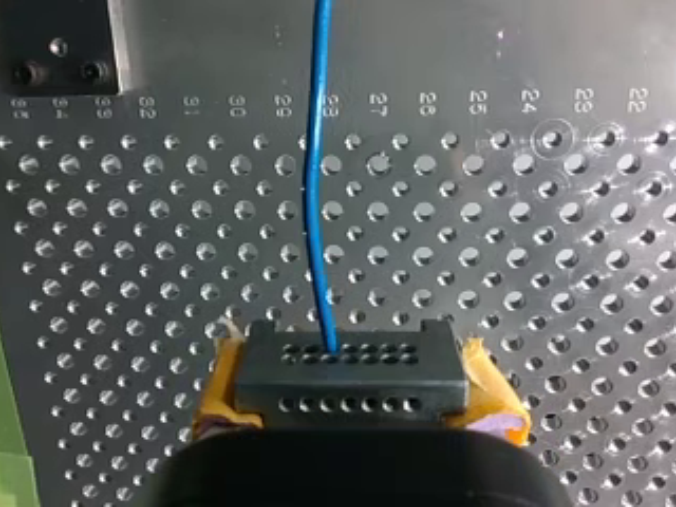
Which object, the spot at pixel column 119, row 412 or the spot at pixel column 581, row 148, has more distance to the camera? The spot at pixel column 119, row 412.
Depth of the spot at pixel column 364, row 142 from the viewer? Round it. 27 centimeters.
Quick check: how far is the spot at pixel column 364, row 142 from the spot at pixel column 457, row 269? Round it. 7 centimeters.
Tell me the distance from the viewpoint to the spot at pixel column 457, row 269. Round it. 28 centimeters.
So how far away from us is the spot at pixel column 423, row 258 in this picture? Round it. 28 centimeters.
